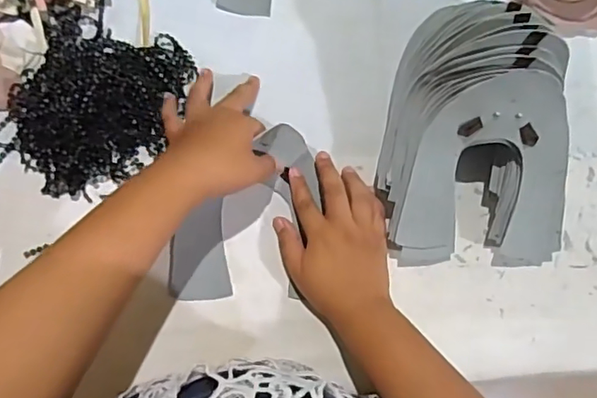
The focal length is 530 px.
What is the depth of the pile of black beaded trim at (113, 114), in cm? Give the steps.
Opposite edges: (122, 40), (50, 197)
Real span ≈ 14.7 cm
Span in the image = √((122 − 50)² + (197 − 40)²) = 173 px
Depth = focal length × real span / span in the image = 530 × 14.7 / 173 = 45.0 cm
